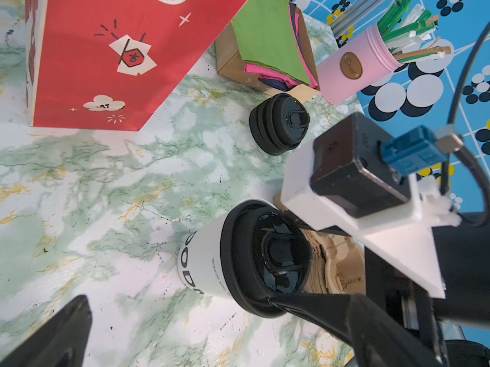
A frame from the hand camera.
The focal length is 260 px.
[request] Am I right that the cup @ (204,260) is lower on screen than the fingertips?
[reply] No.
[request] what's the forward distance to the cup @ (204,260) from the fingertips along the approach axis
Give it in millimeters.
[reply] Looks like 108 millimeters.
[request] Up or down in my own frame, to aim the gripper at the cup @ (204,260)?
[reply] It's down in the gripper's frame.
